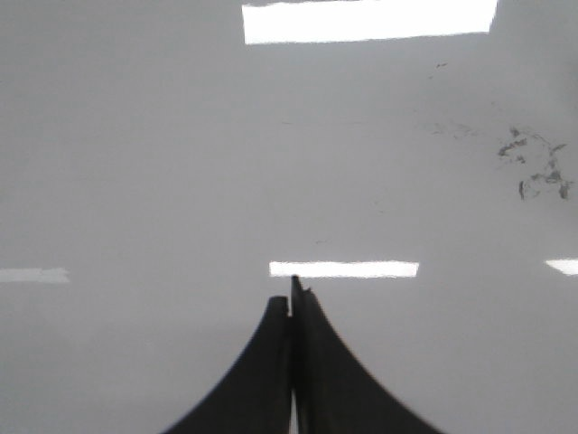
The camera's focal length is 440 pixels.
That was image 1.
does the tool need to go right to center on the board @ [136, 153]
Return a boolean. False
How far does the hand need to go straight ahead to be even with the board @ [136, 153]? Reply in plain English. Still 10.2 inches.
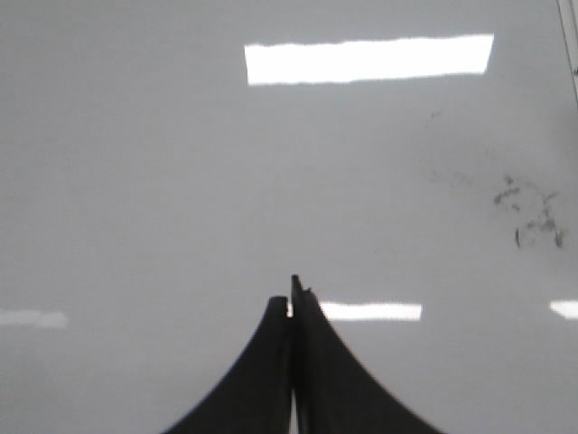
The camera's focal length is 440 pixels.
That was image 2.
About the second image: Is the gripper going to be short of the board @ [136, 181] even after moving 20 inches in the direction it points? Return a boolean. False
